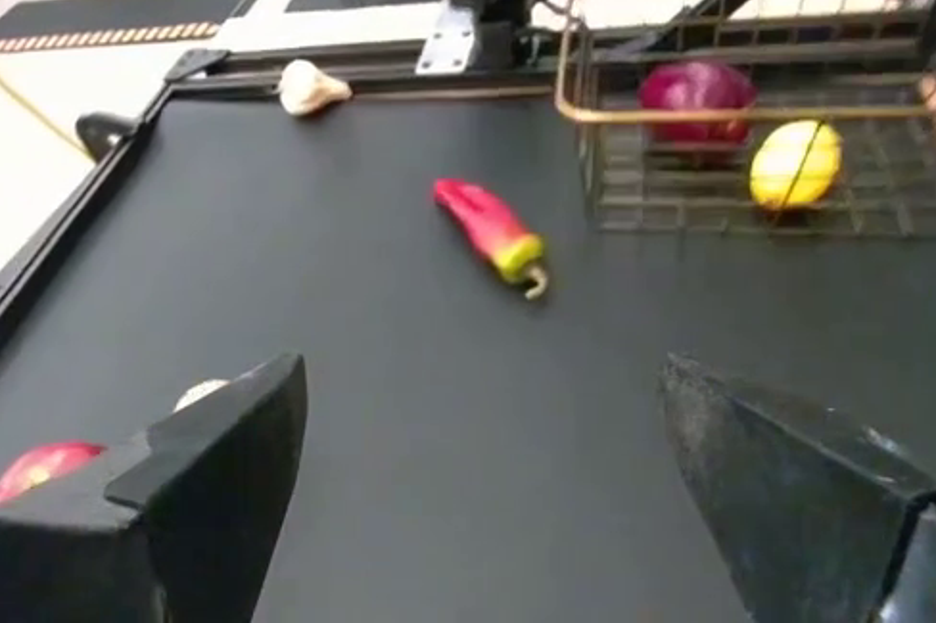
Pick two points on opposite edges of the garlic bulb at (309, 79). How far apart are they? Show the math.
Actual size: about 4.9 cm
Opposite edges: (301, 59), (320, 107)
Size in pixels = sqrt((320 - 301)^2 + (107 - 59)^2) = 52 px
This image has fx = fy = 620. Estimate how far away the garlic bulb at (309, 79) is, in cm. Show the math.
Depth = focal length * actual size / size in pixels = 620 * 4.9 / 52 = 58.4 cm
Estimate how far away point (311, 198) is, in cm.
54.1
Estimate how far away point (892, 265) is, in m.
0.394
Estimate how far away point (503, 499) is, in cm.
34.7
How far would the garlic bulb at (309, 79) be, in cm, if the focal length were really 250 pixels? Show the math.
Depth = focal length * actual size / size in pixels = 250 * 4.9 / 52 = 23.6 cm
